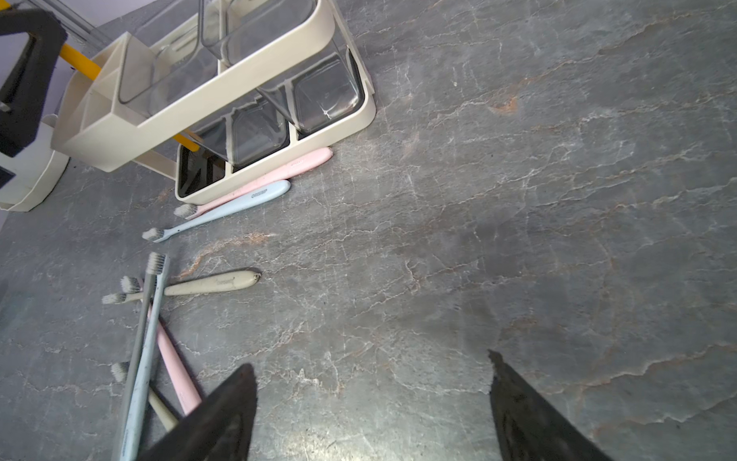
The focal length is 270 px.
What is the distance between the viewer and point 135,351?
0.261 metres

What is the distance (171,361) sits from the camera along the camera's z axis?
0.822 feet

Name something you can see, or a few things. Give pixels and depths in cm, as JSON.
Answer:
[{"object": "bare table", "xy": [569, 202], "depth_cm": 17.5}, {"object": "pale blue brush", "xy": [234, 203], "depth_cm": 27.4}, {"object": "cream toothbrush holder", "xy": [217, 96], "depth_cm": 19.1}, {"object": "pink brush", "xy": [276, 171], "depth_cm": 26.6}]

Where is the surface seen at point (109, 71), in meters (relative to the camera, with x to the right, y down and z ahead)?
(-0.202, -0.116, 0.212)

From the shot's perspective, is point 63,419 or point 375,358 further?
point 63,419

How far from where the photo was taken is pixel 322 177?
25.3 centimetres

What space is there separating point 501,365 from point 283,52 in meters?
0.198

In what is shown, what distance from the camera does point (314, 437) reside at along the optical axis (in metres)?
0.195

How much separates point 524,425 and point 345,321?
147 millimetres

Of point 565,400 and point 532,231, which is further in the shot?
point 532,231

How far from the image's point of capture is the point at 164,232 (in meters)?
0.305

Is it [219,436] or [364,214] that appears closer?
[219,436]

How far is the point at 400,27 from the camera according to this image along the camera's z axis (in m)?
0.267

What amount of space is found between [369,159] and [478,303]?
0.457 ft

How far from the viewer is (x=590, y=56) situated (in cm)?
19.4

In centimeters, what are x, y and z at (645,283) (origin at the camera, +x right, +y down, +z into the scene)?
(15.7, 2.8, 15.1)

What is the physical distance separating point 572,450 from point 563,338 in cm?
12.0

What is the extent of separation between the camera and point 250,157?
268mm
